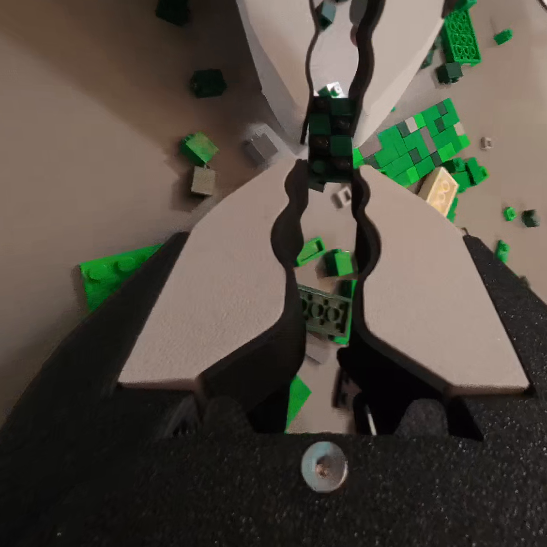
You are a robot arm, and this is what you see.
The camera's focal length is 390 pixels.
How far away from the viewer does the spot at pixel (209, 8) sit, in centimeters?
About 14.9 cm.

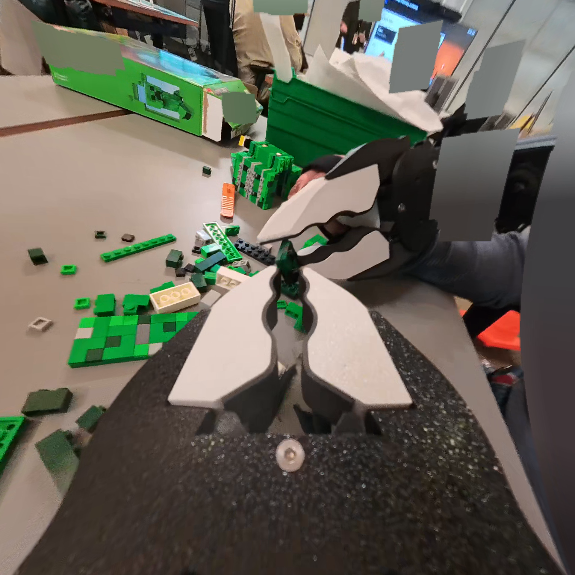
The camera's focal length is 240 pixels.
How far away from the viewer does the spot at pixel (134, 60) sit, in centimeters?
About 38.4 cm.

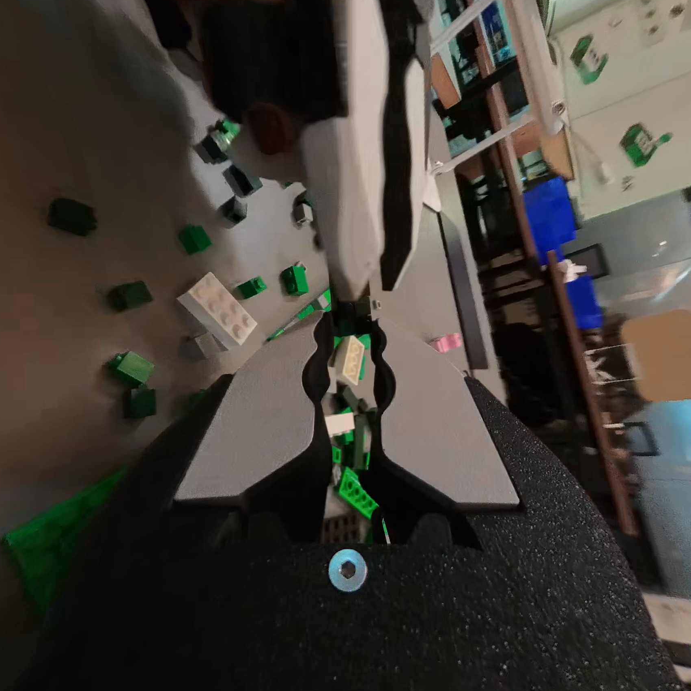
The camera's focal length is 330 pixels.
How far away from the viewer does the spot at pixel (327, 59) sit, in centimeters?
About 8.2 cm.

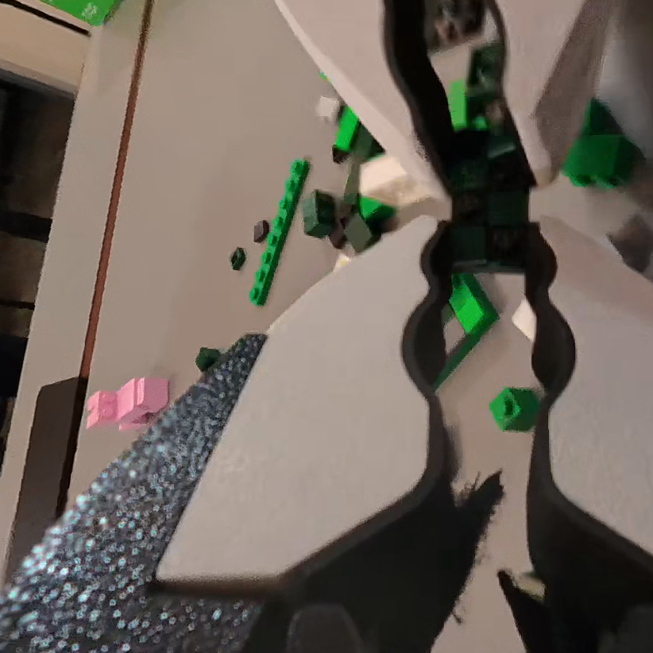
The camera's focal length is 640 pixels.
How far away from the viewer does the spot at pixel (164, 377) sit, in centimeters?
About 36.2 cm.

